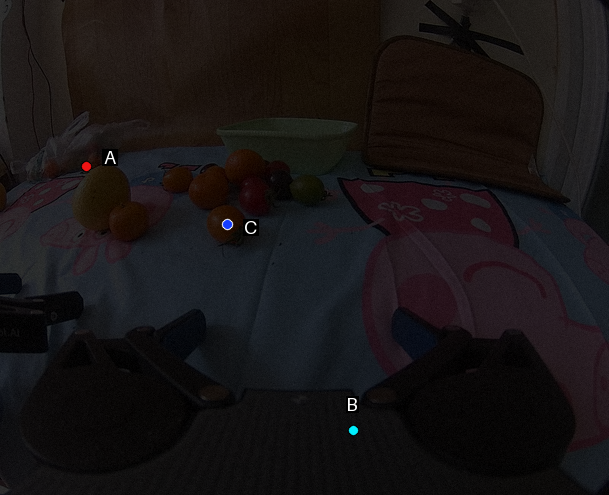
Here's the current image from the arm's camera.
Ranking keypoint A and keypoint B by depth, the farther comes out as keypoint A.
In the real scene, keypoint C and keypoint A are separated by 44.6 centimetres, point to point.
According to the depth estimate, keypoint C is 19.7 centimetres from the camera.
